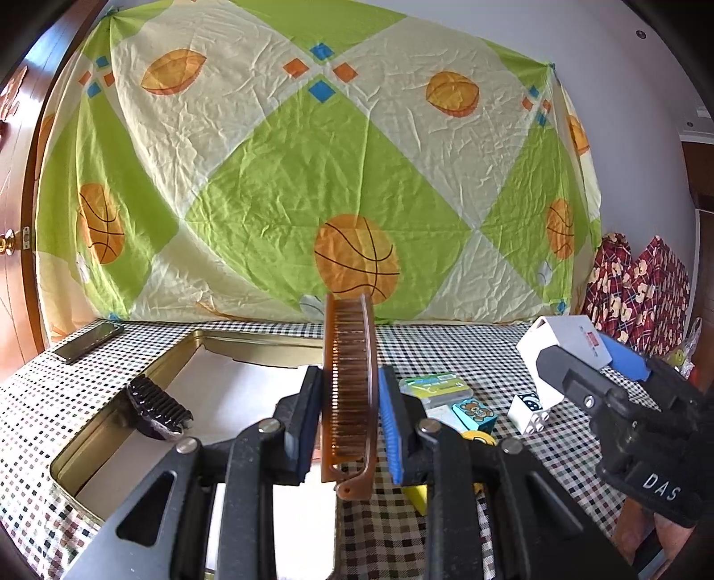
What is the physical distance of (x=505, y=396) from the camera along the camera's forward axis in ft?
0.999

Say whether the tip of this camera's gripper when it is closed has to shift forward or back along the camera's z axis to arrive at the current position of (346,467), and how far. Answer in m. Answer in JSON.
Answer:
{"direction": "back", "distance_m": 0.024}

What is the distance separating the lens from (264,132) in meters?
0.368

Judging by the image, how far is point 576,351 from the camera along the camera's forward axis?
10.5 cm

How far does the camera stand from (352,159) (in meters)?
0.411

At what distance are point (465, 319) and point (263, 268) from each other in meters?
0.418

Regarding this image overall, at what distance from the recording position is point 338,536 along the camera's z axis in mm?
131

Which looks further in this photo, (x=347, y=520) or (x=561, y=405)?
(x=561, y=405)

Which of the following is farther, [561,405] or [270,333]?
[270,333]

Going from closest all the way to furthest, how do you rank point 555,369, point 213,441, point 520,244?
point 555,369 → point 213,441 → point 520,244

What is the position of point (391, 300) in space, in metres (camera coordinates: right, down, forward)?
(0.077, -0.009, 0.495)

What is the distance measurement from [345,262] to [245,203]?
19.5cm

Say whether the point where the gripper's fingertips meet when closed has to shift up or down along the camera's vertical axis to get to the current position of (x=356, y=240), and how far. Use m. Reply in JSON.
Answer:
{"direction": "up", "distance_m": 0.144}

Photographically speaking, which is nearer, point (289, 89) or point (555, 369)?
point (555, 369)

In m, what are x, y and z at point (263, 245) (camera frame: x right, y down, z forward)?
(-0.143, -0.098, 0.429)

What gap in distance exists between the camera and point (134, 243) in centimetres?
37.8

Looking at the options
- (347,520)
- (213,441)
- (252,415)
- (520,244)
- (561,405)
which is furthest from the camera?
(520,244)

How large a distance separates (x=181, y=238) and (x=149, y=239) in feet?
0.220

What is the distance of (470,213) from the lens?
1.568 feet

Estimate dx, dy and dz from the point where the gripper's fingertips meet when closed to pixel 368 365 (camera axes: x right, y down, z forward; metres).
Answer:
(0.009, -0.008, -0.011)

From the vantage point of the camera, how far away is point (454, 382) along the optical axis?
296 mm

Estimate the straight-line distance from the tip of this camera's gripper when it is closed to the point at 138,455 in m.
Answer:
0.202

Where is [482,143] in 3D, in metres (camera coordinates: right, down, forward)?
(0.275, -0.334, 0.443)

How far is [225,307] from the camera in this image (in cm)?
46.9

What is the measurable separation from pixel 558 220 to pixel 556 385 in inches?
25.98

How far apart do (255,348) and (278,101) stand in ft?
1.315

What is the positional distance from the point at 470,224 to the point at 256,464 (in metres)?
0.537
